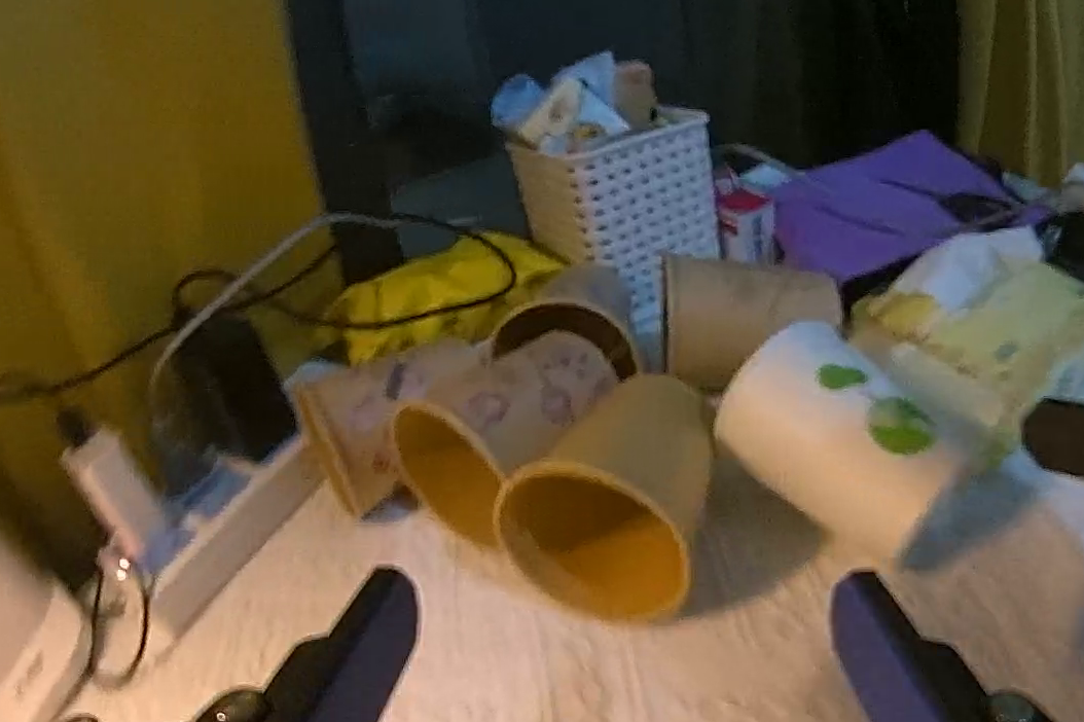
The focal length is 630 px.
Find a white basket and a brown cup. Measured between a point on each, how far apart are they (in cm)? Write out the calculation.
White basket: pixel (621, 204), depth ≈ 33.5 cm
Brown cup: pixel (483, 422), depth ≈ 22.0 cm
Offset across the image ≈ 12.9 cm
Depth offset = 33.5 - 22.0 = 11.5 cm
Straight-line distance = sqrt(offset across the image^2 + depth offset^2) = sqrt(12.9^2 + 11.5^2) = 17.3 cm
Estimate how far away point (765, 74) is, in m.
0.88
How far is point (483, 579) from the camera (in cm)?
24.2
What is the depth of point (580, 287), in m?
0.29
